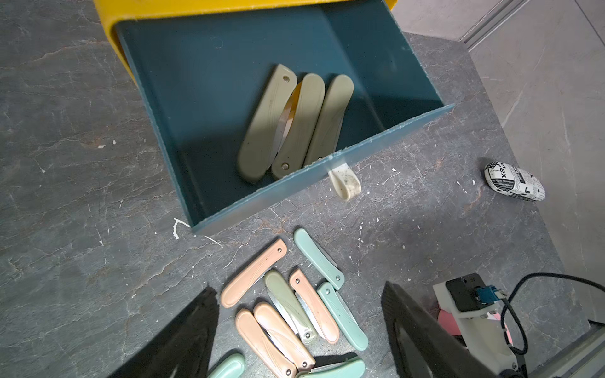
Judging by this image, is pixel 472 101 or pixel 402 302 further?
pixel 472 101

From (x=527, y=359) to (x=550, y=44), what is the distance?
63.0cm

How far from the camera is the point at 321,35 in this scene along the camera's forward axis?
0.697 feet

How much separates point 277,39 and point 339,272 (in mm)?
281

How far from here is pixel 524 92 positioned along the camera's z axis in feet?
1.775

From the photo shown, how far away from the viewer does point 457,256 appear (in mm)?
385

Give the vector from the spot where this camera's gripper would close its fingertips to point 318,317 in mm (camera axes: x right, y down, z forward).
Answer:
(22, 120, 187)

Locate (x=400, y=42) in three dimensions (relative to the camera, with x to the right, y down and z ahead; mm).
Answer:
(78, -102, 166)

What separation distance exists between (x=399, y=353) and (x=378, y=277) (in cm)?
27.4

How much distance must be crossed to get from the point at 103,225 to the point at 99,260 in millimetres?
36

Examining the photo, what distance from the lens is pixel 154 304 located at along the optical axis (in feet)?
0.790

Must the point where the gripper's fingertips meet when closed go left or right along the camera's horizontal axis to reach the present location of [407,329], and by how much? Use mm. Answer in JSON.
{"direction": "right", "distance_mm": 39}

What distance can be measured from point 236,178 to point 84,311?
9.11 inches

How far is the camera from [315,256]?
0.303 metres

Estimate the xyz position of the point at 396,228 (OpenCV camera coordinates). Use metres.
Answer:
(0.163, 0.077, 0.364)

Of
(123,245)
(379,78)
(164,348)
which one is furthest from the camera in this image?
(123,245)

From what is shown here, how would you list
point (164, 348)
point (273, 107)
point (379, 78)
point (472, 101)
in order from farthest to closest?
1. point (472, 101)
2. point (379, 78)
3. point (273, 107)
4. point (164, 348)

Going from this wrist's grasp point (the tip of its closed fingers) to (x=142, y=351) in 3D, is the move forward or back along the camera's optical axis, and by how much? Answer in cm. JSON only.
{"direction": "back", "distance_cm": 3.2}

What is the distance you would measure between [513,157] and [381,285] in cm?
48.9

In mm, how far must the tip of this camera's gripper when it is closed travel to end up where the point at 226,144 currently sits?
116

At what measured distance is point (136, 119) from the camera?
28.9 cm

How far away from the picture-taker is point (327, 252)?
1.041 ft

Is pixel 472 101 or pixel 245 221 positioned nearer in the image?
pixel 245 221

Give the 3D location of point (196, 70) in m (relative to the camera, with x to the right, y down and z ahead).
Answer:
(-0.081, -0.079, 0.162)

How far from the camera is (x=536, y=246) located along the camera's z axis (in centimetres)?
45.5

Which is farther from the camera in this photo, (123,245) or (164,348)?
(123,245)

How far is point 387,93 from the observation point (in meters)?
0.192
